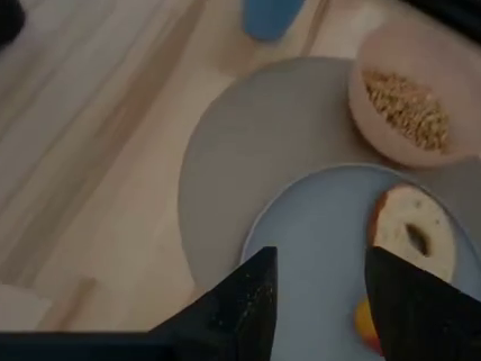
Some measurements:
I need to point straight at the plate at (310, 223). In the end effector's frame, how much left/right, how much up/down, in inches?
0.3 to the right; 3.5 down
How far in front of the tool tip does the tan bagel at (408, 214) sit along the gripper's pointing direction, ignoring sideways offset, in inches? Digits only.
10.0
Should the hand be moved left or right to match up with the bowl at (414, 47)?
right
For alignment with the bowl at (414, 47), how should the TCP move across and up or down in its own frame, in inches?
5.4 to the right; 3.2 up
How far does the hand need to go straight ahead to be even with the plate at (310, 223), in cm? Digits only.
23.8
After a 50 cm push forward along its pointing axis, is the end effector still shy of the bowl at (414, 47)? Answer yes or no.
No
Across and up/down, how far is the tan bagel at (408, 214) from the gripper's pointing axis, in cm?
11.0 to the right; 8.5 down
